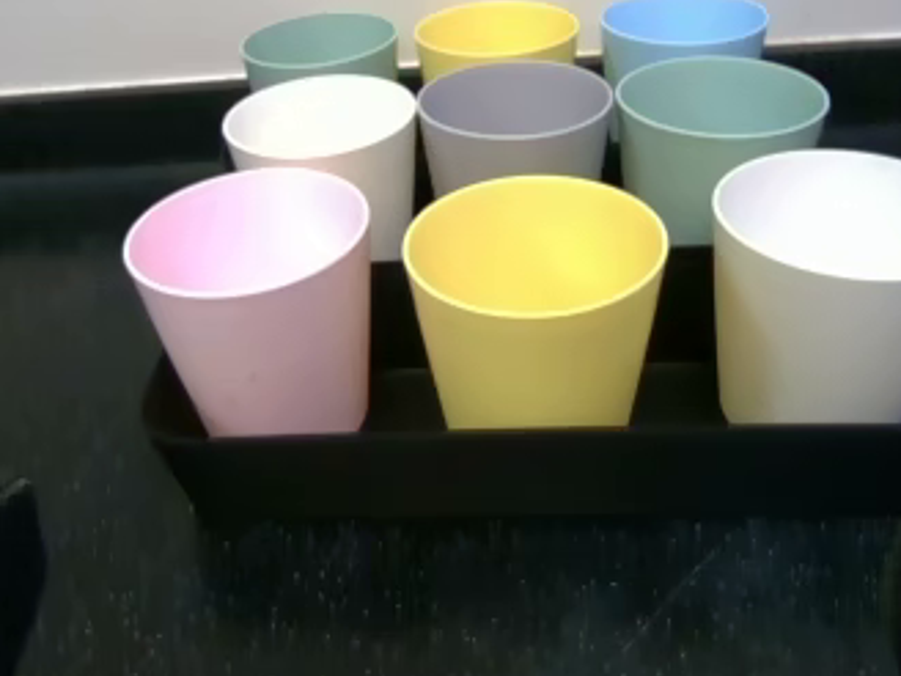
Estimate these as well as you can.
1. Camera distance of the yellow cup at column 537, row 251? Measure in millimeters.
289 millimeters from the camera.
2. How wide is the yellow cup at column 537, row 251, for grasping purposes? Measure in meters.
About 0.064 meters.
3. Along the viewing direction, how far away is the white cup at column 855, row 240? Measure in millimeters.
That's 282 millimeters.
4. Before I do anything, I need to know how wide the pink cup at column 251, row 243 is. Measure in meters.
About 0.064 meters, judging by the image.
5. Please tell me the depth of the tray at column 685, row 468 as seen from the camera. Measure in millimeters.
That's 263 millimeters.
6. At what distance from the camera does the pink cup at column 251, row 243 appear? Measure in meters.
The camera is 0.295 meters from the pink cup at column 251, row 243.
